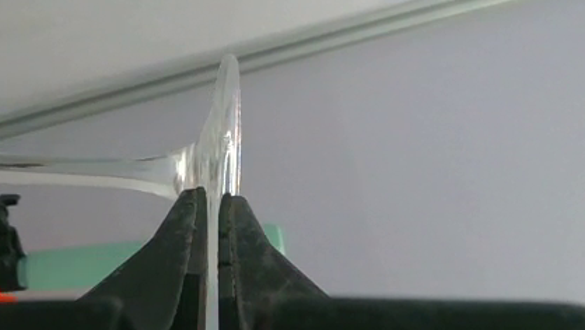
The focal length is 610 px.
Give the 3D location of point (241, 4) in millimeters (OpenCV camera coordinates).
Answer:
(-55, -169, 628)

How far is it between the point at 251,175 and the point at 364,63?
8.46 inches

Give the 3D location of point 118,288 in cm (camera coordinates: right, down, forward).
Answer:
(-2.5, 1.7, 8.4)

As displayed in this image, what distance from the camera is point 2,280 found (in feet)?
1.467

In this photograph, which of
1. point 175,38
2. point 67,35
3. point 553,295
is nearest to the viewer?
point 67,35

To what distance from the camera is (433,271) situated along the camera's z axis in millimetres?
811

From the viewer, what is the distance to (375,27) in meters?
0.812

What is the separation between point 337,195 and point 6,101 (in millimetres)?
452

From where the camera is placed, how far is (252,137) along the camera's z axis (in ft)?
2.697

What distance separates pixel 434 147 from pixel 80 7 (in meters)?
0.495

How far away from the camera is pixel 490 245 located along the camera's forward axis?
2.664 feet

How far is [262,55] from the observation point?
809 millimetres

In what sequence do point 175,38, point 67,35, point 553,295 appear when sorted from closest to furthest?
point 67,35 → point 175,38 → point 553,295

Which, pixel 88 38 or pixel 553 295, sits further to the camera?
pixel 553 295

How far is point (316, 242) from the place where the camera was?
2.671 ft

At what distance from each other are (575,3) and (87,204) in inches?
27.94

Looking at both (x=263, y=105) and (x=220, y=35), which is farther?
(x=263, y=105)

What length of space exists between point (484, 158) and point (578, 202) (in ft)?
0.410

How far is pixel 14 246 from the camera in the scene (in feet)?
1.481

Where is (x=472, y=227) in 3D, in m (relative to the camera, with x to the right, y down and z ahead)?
(0.227, 0.078, 0.813)

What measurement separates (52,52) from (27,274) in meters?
0.260

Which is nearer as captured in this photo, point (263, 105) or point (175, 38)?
point (175, 38)

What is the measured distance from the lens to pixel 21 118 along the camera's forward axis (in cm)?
80.9
